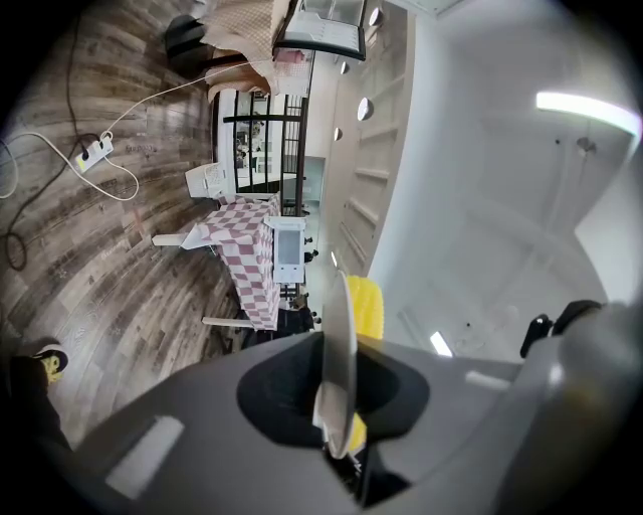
nearer the camera? the point at (398, 284) or the point at (438, 168) The point at (438, 168).
nearer the camera? the point at (457, 184) or the point at (343, 181) The point at (457, 184).
nearer the camera? the point at (302, 327) or the point at (335, 365) The point at (335, 365).
